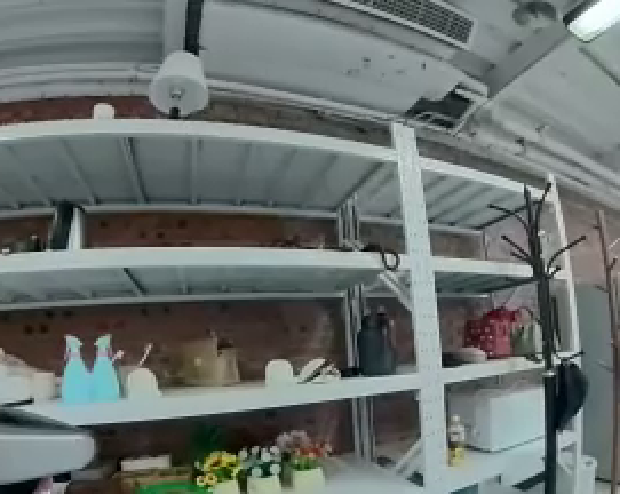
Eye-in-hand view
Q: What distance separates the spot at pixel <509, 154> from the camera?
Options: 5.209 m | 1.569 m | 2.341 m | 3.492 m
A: 2.341 m
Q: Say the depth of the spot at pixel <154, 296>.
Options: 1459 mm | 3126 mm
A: 1459 mm
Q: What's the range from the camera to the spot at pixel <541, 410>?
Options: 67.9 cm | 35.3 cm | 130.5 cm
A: 130.5 cm
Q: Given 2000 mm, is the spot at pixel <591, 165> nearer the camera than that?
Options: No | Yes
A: No
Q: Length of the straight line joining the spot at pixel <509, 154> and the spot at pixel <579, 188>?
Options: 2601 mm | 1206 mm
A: 1206 mm
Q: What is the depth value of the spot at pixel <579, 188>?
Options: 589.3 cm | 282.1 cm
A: 282.1 cm
